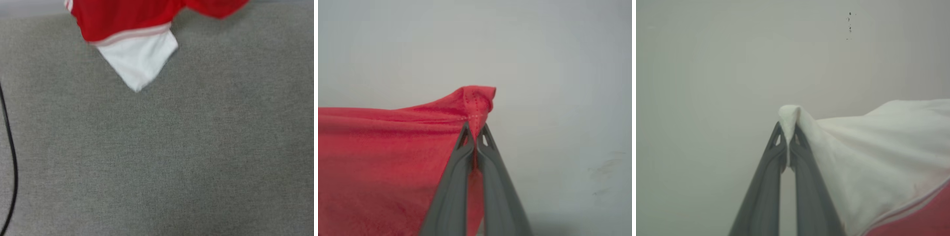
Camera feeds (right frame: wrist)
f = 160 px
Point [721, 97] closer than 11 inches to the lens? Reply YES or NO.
NO

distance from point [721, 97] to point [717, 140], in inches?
approx 5.1 inches

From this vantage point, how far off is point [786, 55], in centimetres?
It's 45.8 centimetres away.

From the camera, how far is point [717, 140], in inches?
18.1 inches or so.

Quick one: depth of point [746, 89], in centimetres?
About 43.8 centimetres from the camera.

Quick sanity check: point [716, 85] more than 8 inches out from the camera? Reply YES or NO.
YES

